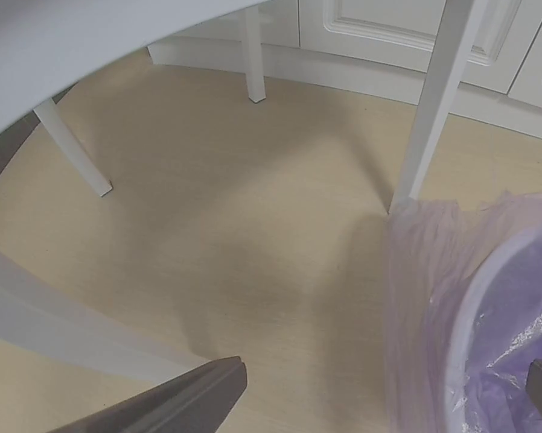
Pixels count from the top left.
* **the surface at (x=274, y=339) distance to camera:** 0.380 meters
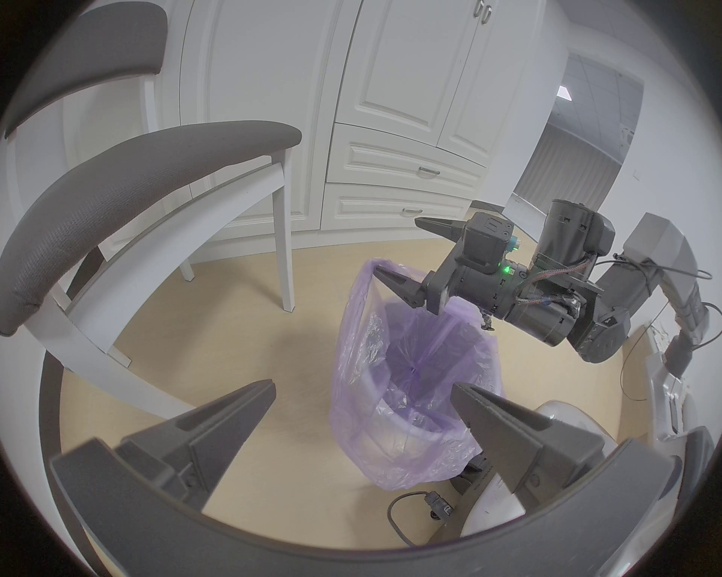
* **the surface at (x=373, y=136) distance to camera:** 0.498 meters
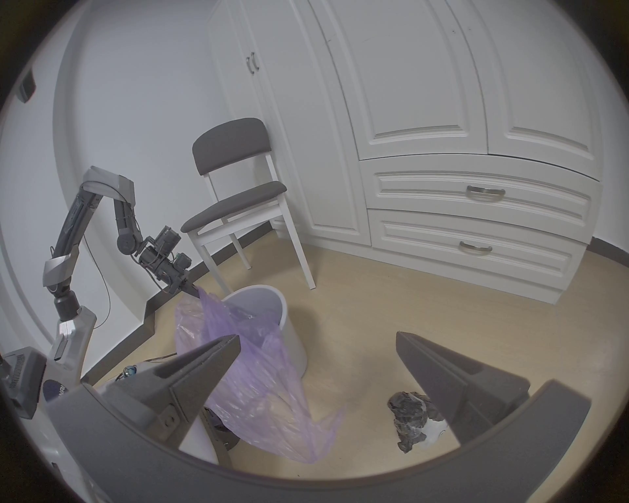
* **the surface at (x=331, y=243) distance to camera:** 0.924 meters
